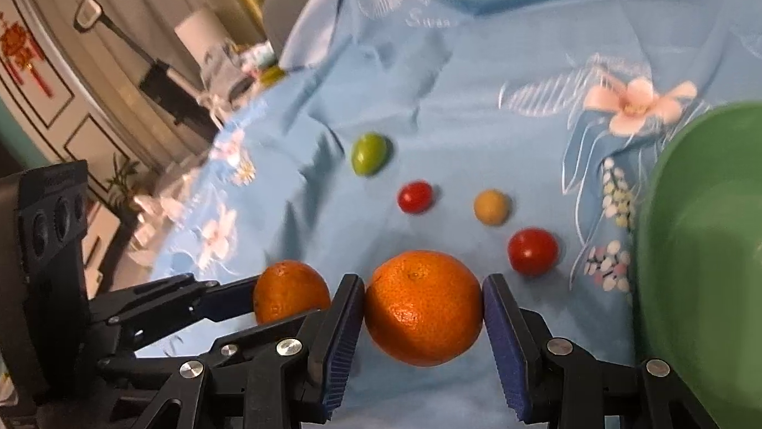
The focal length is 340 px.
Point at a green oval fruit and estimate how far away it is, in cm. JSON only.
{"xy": [371, 147], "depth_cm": 32.5}
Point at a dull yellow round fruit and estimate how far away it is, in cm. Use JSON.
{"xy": [491, 205], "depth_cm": 23.5}
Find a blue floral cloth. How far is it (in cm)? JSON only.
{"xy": [537, 87], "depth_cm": 27.8}
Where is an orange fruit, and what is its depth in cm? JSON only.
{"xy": [424, 308], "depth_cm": 10.5}
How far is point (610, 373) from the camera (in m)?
0.066
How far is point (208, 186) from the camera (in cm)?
44.8
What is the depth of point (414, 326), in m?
0.103
